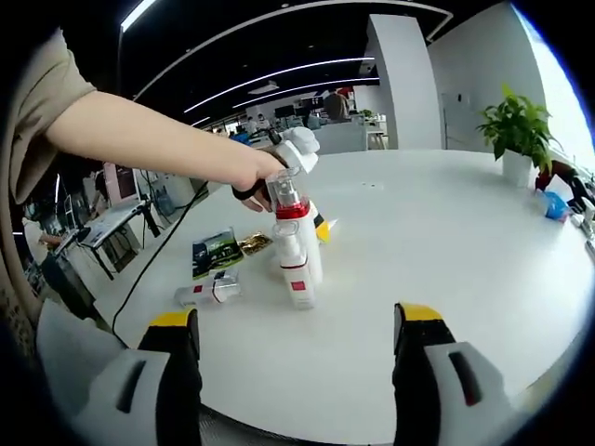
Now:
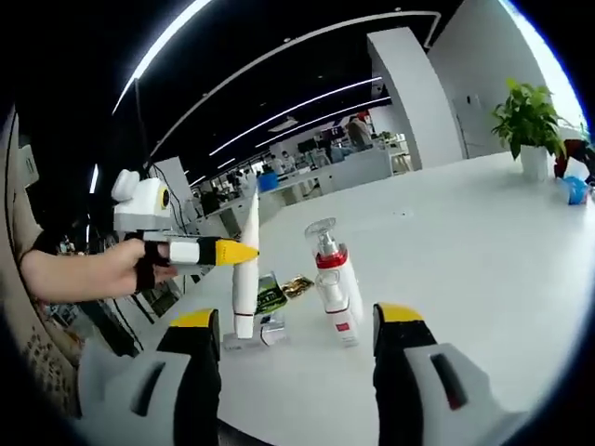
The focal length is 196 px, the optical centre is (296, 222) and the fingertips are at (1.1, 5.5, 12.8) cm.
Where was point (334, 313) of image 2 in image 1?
[289, 269]
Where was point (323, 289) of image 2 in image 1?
[280, 241]
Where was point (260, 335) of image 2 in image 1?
[212, 291]
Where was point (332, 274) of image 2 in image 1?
[290, 224]
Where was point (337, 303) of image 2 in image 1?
[293, 257]
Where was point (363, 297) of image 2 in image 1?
[323, 259]
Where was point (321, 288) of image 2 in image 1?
[277, 240]
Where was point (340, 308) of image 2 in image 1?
[297, 263]
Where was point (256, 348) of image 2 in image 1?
[209, 305]
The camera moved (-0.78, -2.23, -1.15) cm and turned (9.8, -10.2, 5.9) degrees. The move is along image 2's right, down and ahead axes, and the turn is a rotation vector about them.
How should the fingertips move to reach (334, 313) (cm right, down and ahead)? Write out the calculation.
In image 1: (289, 269)
Lens distortion: small
Corrected for the turn = (289, 269) rotated by (-9.8, 10.2, -5.9) degrees = (332, 306)
Shift in y = 306 - 313 = -7 px, too small to triangulate
Depth by eye ~ 20.3 cm
Right of the camera ~ 4.3 cm
Down from the camera ~ 10.4 cm
From the fingertips = (right, down, depth) - fingertips = (4.3, 10.4, 20.3) - (1.1, 5.5, 12.8) = (3.2, 4.9, 7.5) cm
Would closing now pinch that exact spot? no
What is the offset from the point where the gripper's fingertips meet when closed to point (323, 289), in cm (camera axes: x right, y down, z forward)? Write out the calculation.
In image 1: (280, 241)
Lens distortion: too large to triangulate
Depth by eye ~ 20.2 cm
Right of the camera ~ 3.0 cm
Down from the camera ~ 7.3 cm
From the fingertips = (right, down, depth) - fingertips = (3.0, 7.3, 20.2) - (1.1, 5.5, 12.8) = (1.9, 1.8, 7.4) cm
Would closing now pinch that exact spot? no
